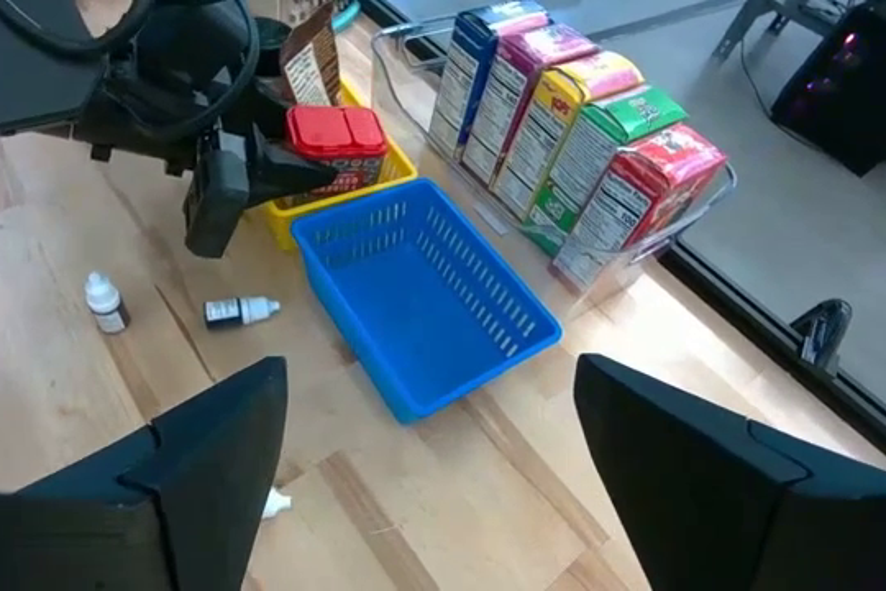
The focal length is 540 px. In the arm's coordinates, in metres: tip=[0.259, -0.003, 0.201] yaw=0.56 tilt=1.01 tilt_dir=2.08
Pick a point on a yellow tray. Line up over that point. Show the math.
Yellow tray: at (399, 171)
Going straight down, the gripper lands at: (377, 575)
Gap right in the picture ≈ 0.007 m
Gap up in the picture ≈ 0.268 m
Picture right, in the arm's axes = (cos(yaw), sin(yaw)) = (cos(0.56), sin(0.56)) = (0.847, 0.531)
Picture up, in the arm's axes = (-sin(yaw), cos(yaw)) = (-0.531, 0.847)
Move = gap right × picture right + gap up × picture up = 0.007 × (0.847, 0.531) + 0.268 × (-0.531, 0.847) = (-0.136, 0.231) m
Target = tip + move = (0.259, -0.003) + (-0.136, 0.231) = (0.123, 0.228) m
Distance to move = √((-0.136)² + 0.231²) = 0.268 m
Lined up before moving (within 0.02 m)? 0.268 ≥ 0.02, so no
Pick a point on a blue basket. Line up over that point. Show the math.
Blue basket: at (442, 320)
Going straight down, the gripper lands at: (377, 575)
Gap right in the picture ≈ 0.043 m
Gap up in the picture ≈ 0.164 m
Picture right, in the arm's axes = (cos(yaw), sin(yaw)) = (cos(0.56), sin(0.56)) = (0.847, 0.531)
Picture up, in the arm's axes = (-sin(yaw), cos(yaw)) = (-0.531, 0.847)
Move = gap right × picture right + gap up × picture up = 0.043 × (0.847, 0.531) + 0.164 × (-0.531, 0.847) = (-0.051, 0.162) m
Target = tip + move = (0.259, -0.003) + (-0.051, 0.162) = (0.208, 0.159) m
Distance to move = √((-0.051)² + 0.162²) = 0.170 m
Lined up before moving (within 0.02 m)? 0.170 ≥ 0.02, so no
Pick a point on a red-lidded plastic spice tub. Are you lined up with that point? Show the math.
Red-lidded plastic spice tub: at (337, 137)
Going straight down, the gripper lands at: (377, 575)
Gap right in the picture ≈ -0.039 m
Gap up in the picture ≈ 0.250 m
Picture right, in the arm's axes = (cos(yaw), sin(yaw)) = (cos(0.56), sin(0.56)) = (0.847, 0.531)
Picture up, in the arm's axes = (-sin(yaw), cos(yaw)) = (-0.531, 0.847)
Move = gap right × picture right + gap up × picture up = -0.039 × (0.847, 0.531) + 0.250 × (-0.531, 0.847) = (-0.166, 0.191) m
Target = tip + move = (0.259, -0.003) + (-0.166, 0.191) = (0.093, 0.188) m
Distance to move = √((-0.166)² + 0.191²) = 0.253 m
Lined up (within 0.02 m)? 0.253 ≥ 0.02, so no
